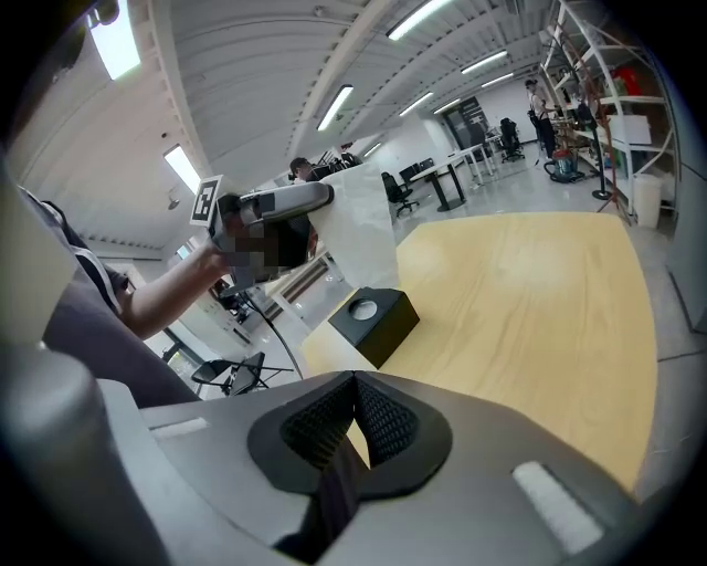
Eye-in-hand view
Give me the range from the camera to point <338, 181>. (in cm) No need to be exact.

16 centimetres

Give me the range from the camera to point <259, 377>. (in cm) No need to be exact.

115 centimetres

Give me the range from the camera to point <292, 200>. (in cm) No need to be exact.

15 centimetres

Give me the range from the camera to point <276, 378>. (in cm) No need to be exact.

171 centimetres

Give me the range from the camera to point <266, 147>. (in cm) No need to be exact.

244 centimetres

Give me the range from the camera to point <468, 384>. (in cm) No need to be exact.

16 centimetres

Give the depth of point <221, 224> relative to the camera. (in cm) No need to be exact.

15 centimetres

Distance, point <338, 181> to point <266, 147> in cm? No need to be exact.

383 centimetres

